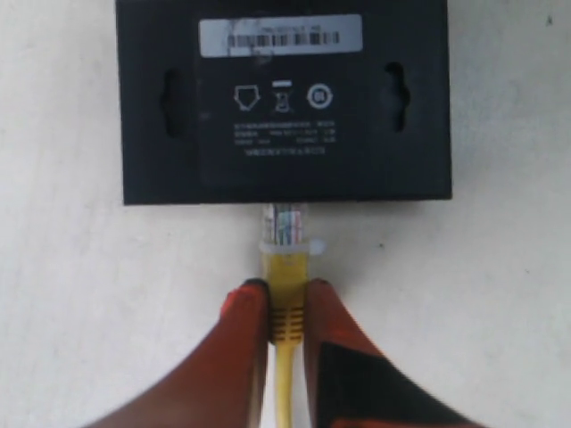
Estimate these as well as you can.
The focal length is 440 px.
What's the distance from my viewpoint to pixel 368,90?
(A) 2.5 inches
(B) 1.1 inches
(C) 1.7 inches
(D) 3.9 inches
(D) 3.9 inches
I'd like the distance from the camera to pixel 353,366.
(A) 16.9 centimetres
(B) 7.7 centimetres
(B) 7.7 centimetres
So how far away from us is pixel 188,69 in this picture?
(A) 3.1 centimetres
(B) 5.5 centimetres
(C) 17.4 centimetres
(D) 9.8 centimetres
(D) 9.8 centimetres
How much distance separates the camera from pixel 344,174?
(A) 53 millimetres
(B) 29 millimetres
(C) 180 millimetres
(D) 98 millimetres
(D) 98 millimetres
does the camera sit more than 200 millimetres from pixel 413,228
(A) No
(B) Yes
(A) No
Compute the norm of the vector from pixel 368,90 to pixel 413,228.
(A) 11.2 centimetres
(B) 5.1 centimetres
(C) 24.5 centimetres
(B) 5.1 centimetres
